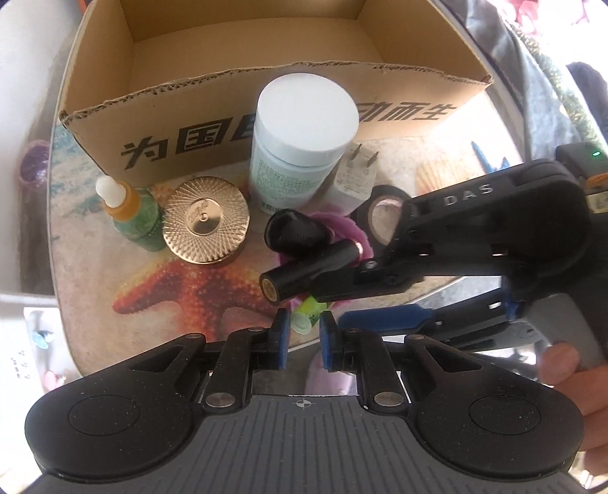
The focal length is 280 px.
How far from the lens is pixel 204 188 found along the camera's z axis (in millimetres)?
170

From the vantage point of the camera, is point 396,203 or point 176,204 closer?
point 176,204

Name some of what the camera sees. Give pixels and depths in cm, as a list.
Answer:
- orange starfish (198,285): 20.0 cm

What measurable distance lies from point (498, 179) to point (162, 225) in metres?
0.179

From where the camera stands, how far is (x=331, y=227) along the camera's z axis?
210mm

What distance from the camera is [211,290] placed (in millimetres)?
201

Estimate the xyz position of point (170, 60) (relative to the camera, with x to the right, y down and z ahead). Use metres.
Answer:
(-0.140, -0.198, 0.223)

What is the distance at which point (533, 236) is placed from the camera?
0.282ft

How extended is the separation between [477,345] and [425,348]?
0.094 m

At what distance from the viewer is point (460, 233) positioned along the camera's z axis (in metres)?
0.099

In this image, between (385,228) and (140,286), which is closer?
(140,286)

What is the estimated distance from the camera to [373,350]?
0.279 ft

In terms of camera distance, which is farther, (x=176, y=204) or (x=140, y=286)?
(x=140, y=286)

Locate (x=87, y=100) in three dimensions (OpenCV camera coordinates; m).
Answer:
(-0.133, -0.092, 0.118)

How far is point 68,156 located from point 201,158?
0.486 feet

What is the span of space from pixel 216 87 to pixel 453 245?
0.132m

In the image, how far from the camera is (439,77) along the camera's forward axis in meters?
0.154

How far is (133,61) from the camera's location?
214 mm
